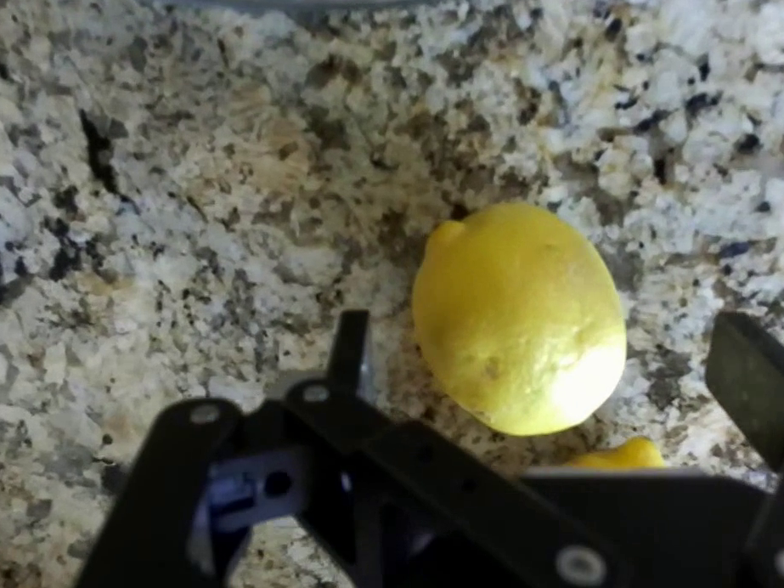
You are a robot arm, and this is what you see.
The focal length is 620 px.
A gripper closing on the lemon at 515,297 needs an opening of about 2.1 inches.
